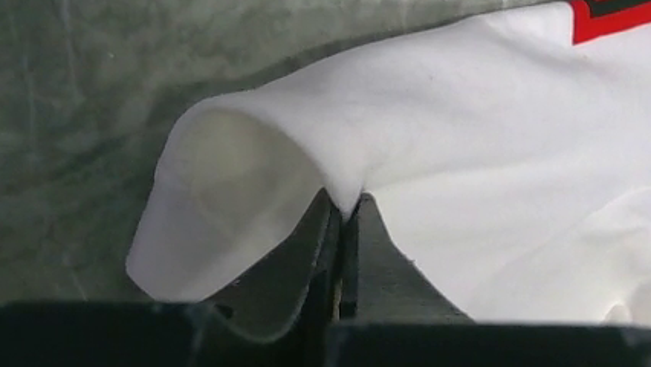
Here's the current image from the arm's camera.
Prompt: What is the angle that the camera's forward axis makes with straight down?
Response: 35°

